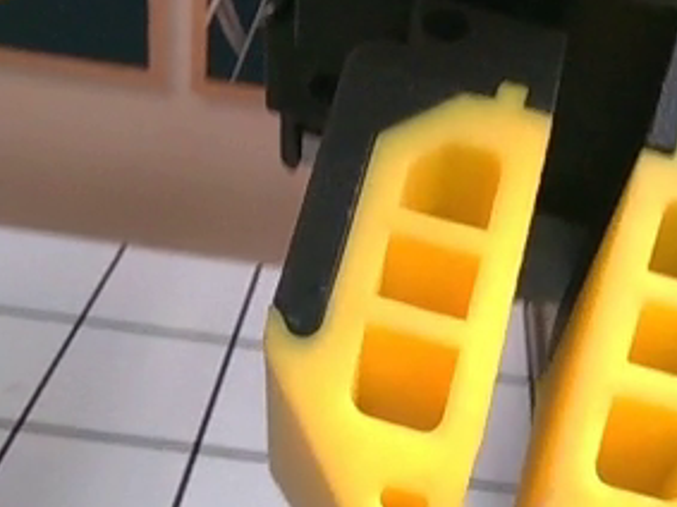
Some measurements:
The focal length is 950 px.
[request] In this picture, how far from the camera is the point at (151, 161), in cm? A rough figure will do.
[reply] about 76 centimeters
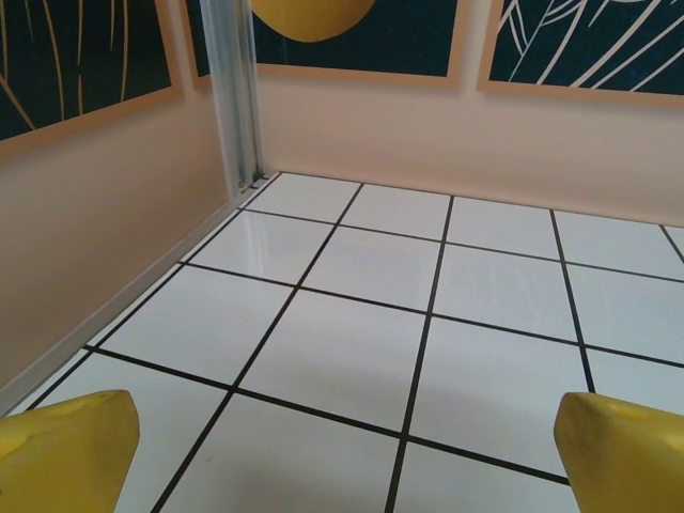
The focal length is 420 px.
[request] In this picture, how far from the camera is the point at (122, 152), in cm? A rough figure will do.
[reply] about 36 centimeters
